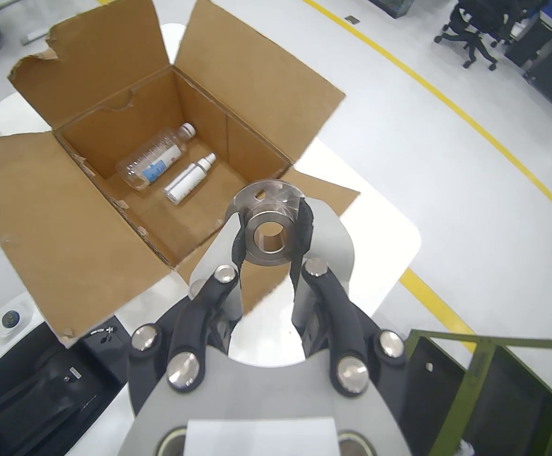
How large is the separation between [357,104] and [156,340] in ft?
5.959

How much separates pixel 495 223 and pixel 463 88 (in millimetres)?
1284

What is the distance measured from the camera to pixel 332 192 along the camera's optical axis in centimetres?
30.1

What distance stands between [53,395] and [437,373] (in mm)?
1375

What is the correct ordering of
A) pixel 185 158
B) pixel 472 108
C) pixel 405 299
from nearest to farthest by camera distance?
pixel 185 158
pixel 405 299
pixel 472 108

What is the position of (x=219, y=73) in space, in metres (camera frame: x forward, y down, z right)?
(0.358, -0.258, -0.098)

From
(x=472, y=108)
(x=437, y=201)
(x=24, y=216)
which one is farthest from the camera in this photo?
(x=472, y=108)

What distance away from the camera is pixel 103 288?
9.14 inches

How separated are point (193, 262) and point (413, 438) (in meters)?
1.149

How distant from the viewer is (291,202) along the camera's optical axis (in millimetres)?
122

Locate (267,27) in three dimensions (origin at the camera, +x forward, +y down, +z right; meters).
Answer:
(1.653, -1.581, -0.076)

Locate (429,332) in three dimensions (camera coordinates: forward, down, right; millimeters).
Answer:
(893, 422, 612)

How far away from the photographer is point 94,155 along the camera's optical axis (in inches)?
15.60

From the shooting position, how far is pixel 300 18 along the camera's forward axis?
1.761m

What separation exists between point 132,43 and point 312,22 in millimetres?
2133

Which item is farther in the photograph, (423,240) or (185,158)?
(423,240)

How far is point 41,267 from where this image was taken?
0.692 feet

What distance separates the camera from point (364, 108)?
5.028ft

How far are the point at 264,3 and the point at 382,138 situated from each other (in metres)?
1.583

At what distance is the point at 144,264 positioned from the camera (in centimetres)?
26.8

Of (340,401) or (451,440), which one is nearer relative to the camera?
(340,401)

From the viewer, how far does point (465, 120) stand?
5.524ft

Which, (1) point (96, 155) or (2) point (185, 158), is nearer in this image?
(1) point (96, 155)
